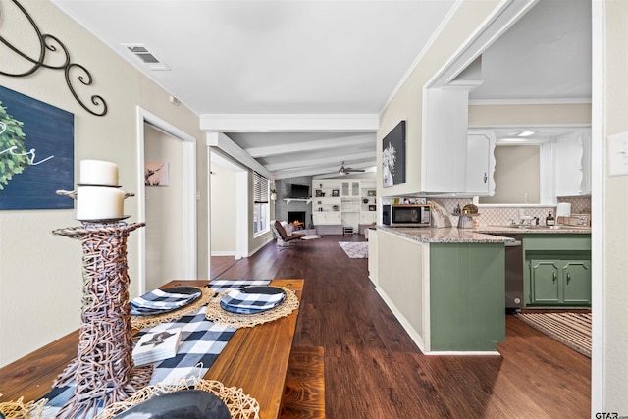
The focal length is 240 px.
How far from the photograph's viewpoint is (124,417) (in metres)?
0.36

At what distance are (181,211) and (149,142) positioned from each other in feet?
3.26

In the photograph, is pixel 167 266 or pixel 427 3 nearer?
pixel 427 3

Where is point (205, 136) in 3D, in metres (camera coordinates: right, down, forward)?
(-1.56, -1.04, 3.52)

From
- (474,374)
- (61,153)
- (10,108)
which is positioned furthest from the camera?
(474,374)

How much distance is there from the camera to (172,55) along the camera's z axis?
2039mm

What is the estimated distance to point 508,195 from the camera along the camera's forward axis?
3377mm

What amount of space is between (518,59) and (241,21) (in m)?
2.31

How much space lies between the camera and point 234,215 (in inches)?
240

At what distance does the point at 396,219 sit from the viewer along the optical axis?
9.66 ft

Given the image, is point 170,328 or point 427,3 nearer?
point 170,328

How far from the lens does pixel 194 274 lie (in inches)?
121

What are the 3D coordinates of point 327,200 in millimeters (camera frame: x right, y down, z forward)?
(528, -352, 9766)

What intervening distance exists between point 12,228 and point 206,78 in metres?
1.88

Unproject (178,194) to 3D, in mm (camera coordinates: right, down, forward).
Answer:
(-1734, -188, 3123)

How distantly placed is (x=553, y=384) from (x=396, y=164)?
206cm

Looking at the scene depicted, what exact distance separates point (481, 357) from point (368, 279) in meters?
1.98

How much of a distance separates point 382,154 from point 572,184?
7.64ft

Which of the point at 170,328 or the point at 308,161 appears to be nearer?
the point at 170,328

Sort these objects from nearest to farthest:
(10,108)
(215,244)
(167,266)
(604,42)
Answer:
(604,42), (10,108), (167,266), (215,244)

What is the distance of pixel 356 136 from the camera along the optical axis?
16.1 ft

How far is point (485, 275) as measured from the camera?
1927mm

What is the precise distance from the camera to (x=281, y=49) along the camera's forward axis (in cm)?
196
